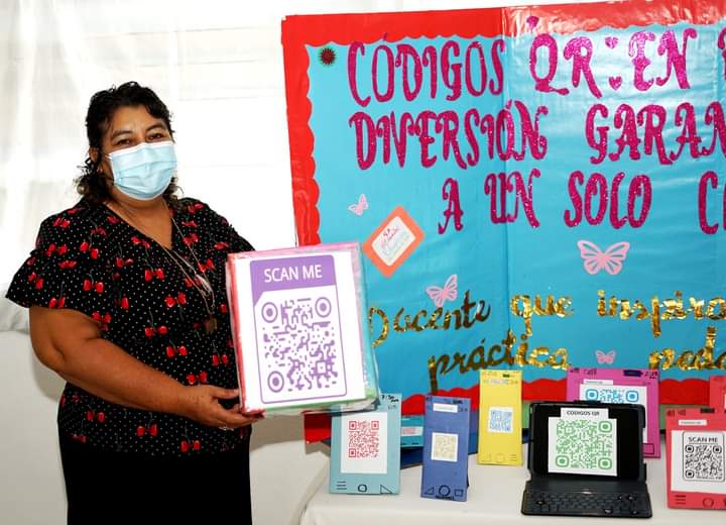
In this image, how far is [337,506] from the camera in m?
2.11

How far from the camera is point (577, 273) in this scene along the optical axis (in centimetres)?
254

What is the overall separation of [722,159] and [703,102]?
162 millimetres

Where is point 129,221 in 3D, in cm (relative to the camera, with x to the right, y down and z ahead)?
(-49, -9, 191)

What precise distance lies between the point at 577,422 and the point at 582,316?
45cm

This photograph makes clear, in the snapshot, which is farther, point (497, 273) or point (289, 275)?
point (497, 273)

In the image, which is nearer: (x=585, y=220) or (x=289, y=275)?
(x=289, y=275)

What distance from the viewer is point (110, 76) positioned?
9.40 ft

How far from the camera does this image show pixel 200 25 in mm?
2836

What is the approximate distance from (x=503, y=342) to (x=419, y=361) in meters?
0.25

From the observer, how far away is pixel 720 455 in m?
2.00

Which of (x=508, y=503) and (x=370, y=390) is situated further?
(x=508, y=503)

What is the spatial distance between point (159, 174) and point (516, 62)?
1107 millimetres

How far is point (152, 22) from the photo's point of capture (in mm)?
2842

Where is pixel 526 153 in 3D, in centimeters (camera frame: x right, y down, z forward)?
(45, -30, 252)

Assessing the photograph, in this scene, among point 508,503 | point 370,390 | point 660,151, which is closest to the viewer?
point 370,390

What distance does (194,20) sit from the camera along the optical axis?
284cm

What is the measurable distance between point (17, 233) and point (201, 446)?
142 cm

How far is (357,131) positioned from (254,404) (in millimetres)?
1122

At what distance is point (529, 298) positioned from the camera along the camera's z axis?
101 inches

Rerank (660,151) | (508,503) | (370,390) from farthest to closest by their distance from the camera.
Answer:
(660,151) → (508,503) → (370,390)

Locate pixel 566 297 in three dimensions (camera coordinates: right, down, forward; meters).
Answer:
(0.57, 0.10, 2.55)

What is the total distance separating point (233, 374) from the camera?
192 centimetres
